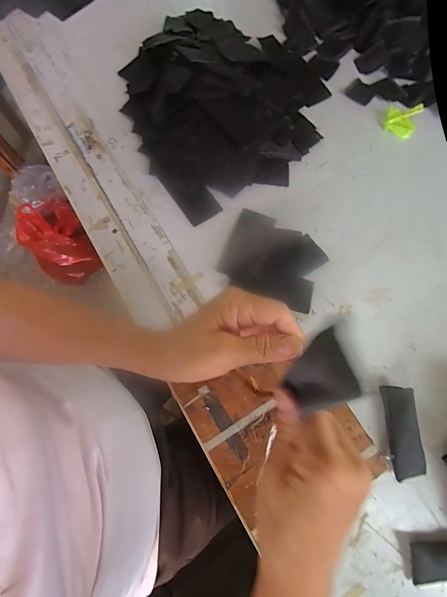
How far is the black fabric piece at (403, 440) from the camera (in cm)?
33.5
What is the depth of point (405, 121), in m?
0.452
